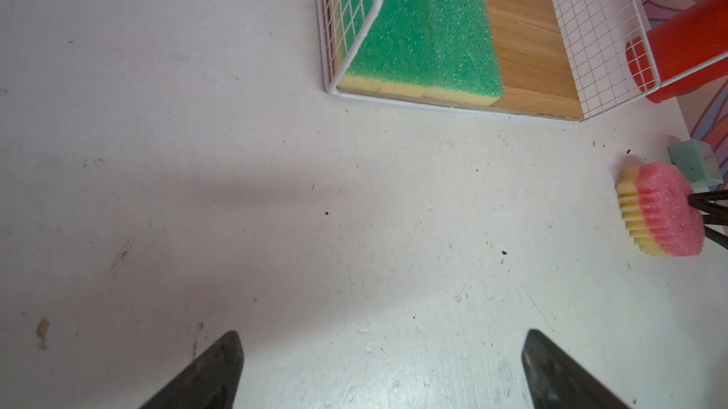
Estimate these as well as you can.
* **end effector advance needed to reach the pink sponge:** 20.3 centimeters
* **the pink sponge lateral offset from the gripper axis:** Right 31.9 centimeters
